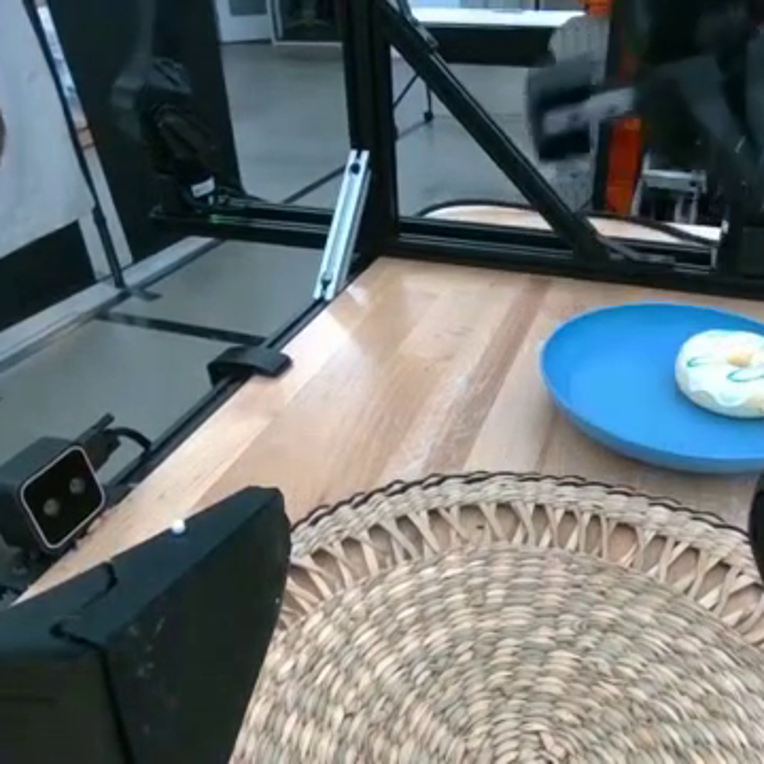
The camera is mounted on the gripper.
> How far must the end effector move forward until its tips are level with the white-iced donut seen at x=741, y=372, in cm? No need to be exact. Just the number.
32
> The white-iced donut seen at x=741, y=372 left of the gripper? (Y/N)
N.
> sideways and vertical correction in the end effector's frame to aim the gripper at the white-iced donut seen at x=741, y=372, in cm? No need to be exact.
17 to the right, then 9 down
